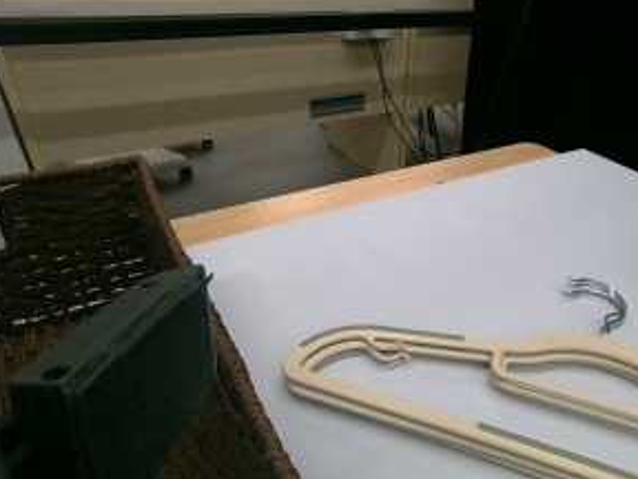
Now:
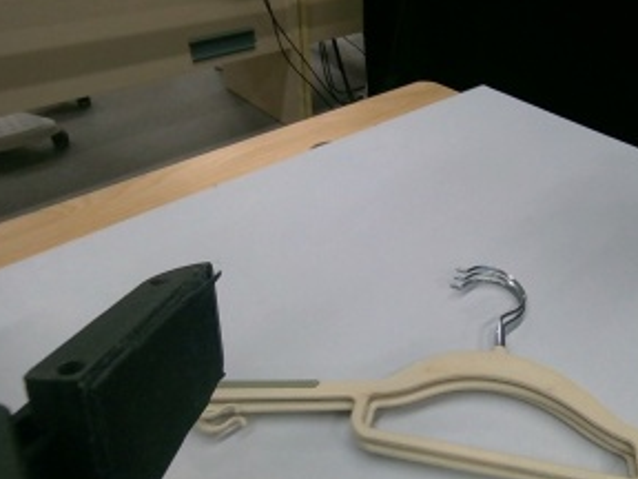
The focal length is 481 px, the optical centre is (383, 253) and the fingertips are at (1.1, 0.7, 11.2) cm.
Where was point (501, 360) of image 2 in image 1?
[608, 342]
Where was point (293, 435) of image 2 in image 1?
[445, 372]
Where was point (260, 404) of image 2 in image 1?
[420, 347]
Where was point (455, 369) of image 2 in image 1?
[570, 343]
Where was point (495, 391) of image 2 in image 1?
[601, 366]
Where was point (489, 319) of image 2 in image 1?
[595, 319]
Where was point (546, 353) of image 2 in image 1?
out of view
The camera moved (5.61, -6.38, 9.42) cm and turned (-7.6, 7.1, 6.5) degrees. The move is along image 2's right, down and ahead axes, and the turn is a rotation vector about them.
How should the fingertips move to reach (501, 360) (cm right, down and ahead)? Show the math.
Match in image 1: (608, 342)
Lens distortion: small
Without the rotation = (608, 342) rotated by (7.6, -7.1, -6.5) degrees = (541, 253)
Shift in y = 253 - 360 = -107 px
Pixels from centre = 253 - 253 = 0 px
Depth = (focal length × move down - pixels from centre × move ahead) / shift = (481 × (-6.38) - 0 × 9.42) / (-107) = (-3068.78 - 0) / (-107) = -3068.78 / (-107) = 28.7 cm
Right of the camera = (x - centre x) × depth / focal length = (501 - 383) × 28.7 / 481 = 7.0 cm
Down from the camera = (y - centre y) × depth / focal length = (360 - 253) × 28.7 / 481 = 6.4 cm
From the fingertips = (right, down, depth) - fingertips = (7.0, 6.4, 28.7) - (1.1, 0.7, 11.2) = (5.9, 5.7, 17.5) cm
If I closed now, would that point be between the fingertips? no
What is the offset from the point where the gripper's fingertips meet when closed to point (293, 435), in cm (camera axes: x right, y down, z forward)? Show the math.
Match in image 1: (445, 372)
Lens distortion: small
Without the rotation = (445, 372) rotated by (7.6, -7.1, -6.5) degrees = (393, 301)
Shift in y = 301 - 435 = -134 px
Pixels from centre = 301 - 253 = 48 px
Depth = (focal length × move down - pixels from centre × move ahead) / shift = (481 × (-6.38) - 48 × 9.42) / (-134) = (-3068.78 - 452.16) / (-134) = -3520.94 / (-134) = 26.3 cm
Right of the camera = (x - centre x) × depth / focal length = (293 - 383) × 26.3 / 481 = -4.9 cm
Down from the camera = (y - centre y) × depth / focal length = (435 - 253) × 26.3 / 481 = 10.0 cm
From the fingertips = (right, down, depth) - fingertips = (-4.9, 10.0, 26.3) - (1.1, 0.7, 11.2) = (-6.0, 9.3, 15.1) cm
If I closed now, would that point be between the fingertips? no
